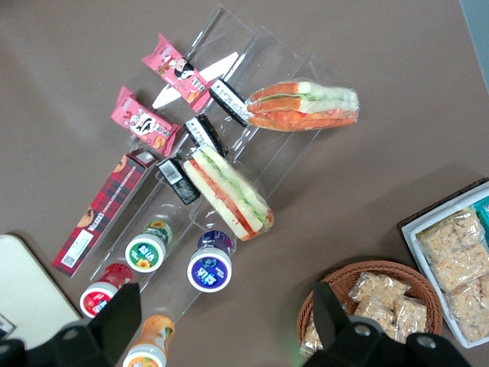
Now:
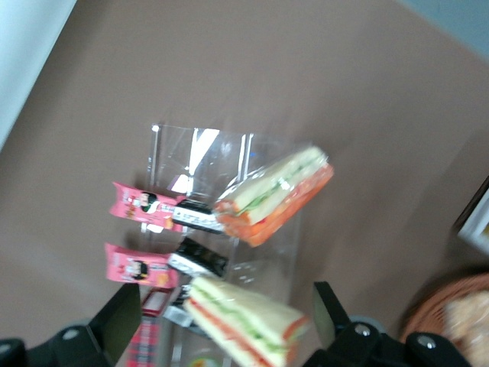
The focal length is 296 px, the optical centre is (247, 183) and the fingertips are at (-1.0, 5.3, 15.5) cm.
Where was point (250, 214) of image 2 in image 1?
[301, 101]
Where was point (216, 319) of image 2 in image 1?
[212, 182]
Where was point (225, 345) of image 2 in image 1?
[213, 202]
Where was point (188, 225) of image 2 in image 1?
[219, 101]
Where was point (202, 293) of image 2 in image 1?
[206, 159]
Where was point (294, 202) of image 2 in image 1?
[326, 119]
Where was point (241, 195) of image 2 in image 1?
[304, 82]
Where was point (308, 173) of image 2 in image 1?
[344, 106]
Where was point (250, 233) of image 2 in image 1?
[290, 118]
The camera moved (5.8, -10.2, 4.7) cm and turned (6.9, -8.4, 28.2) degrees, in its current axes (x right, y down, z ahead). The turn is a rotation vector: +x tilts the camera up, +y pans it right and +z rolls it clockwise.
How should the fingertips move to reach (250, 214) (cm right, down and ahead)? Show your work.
Same point in image 1: (301, 101)
Lens distortion: small
With the camera's turn undone = (301, 101) rotated by (-6.9, 8.4, -28.2) degrees = (306, 109)
Disparity in y = 109 - 214 = -105 px
Pixels from centre = 109 - 183 = -74 px
Depth = (focal length · move down - pixels from centre · move ahead) / disparity = (296 · (-10.2) - (-74) · 4.7) / (-105) = (-3019.2 - (-347.8)) / (-105) = -2671.4 / (-105) = 25.4 cm
Right of the camera = (x - centre x) · depth / focal length = (250 - 247) · 25.4 / 296 = 0.3 cm
Down from the camera = (y - centre y) · depth / focal length = (214 - 183) · 25.4 / 296 = 2.7 cm
From the fingertips = (right, down, depth) - fingertips = (0.3, 2.7, 25.4) - (-1.0, 5.3, 15.5) = (1.3, -2.6, 9.9) cm
Is that point where the fingertips would close? no
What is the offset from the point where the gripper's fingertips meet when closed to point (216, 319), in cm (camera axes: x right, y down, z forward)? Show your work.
Same point in image 1: (212, 182)
Lens distortion: small
With the camera's turn undone = (212, 182) rotated by (-6.9, 8.4, -28.2) degrees = (266, 223)
Disparity in y = 223 - 319 = -96 px
Pixels from centre = 223 - 183 = 40 px
Depth = (focal length · move down - pixels from centre · move ahead) / disparity = (296 · (-10.2) - 40 · 4.7) / (-96) = (-3019.2 - 188) / (-96) = -3207.2 / (-96) = 33.4 cm
Right of the camera ≈ -3.6 cm
Down from the camera ≈ 15.5 cm
From the fingertips = (right, down, depth) - fingertips = (-3.6, 15.5, 33.4) - (-1.0, 5.3, 15.5) = (-2.6, 10.2, 17.9) cm
Is that point where the fingertips would close? no
